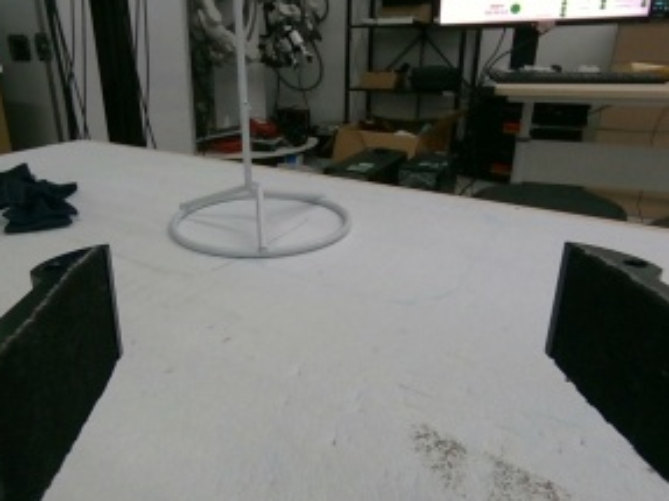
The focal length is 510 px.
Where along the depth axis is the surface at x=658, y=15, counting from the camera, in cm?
It's about 153.4 centimeters away.
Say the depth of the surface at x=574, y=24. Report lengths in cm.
156.1 centimeters or so.
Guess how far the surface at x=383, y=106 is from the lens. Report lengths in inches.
Somewhere near 134.5 inches.
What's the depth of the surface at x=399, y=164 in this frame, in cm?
Depth: 187.9 centimeters.
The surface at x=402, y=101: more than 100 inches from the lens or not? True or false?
True.
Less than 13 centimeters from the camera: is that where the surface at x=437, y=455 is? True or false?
False.
